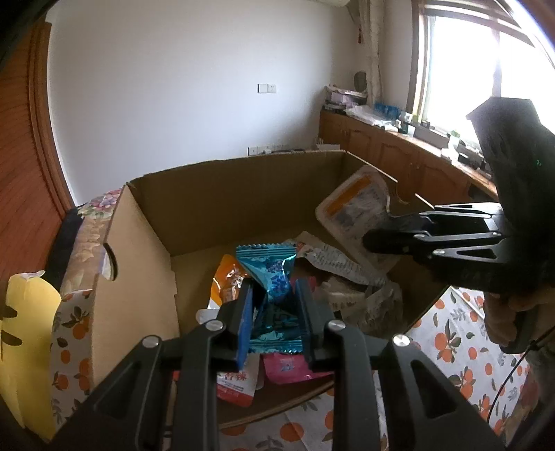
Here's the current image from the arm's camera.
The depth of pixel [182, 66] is 1.2 m.
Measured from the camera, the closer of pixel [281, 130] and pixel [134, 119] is pixel [134, 119].
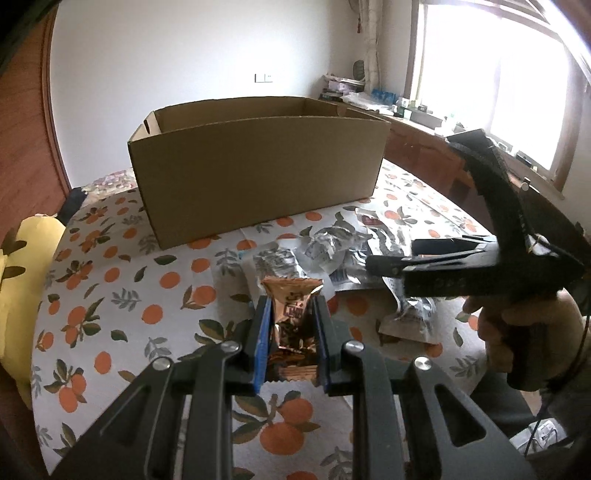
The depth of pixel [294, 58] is 1.6 m.
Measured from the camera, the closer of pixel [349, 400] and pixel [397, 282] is pixel [349, 400].
